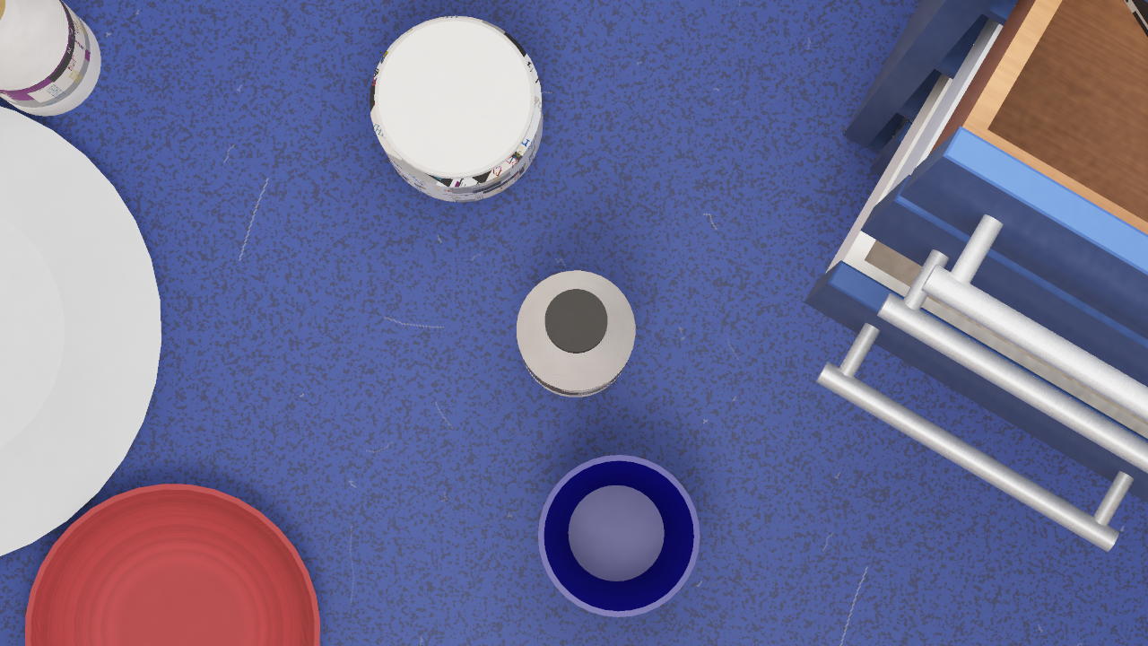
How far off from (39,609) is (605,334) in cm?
36.7

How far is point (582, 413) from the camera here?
176.6 cm

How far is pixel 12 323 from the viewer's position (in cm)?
176.4

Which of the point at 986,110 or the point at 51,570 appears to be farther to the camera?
the point at 51,570

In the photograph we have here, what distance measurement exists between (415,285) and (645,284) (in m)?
0.125

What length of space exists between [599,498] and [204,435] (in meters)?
0.218

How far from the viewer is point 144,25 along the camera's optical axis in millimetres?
1776

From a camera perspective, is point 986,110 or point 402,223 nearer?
point 986,110

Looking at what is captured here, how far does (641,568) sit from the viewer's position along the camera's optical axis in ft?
5.766

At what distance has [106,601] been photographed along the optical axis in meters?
1.756

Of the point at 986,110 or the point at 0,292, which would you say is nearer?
the point at 986,110

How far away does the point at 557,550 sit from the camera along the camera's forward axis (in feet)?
5.588

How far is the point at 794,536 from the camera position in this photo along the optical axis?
5.782 ft

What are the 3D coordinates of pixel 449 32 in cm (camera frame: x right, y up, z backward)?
(-6.4, 14.9, -166.1)

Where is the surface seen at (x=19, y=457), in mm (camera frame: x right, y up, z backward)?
(-301, -73, -1757)

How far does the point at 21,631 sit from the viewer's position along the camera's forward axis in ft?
5.772

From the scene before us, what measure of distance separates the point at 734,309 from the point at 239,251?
0.272 m

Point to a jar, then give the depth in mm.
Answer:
(457,109), 1659 mm
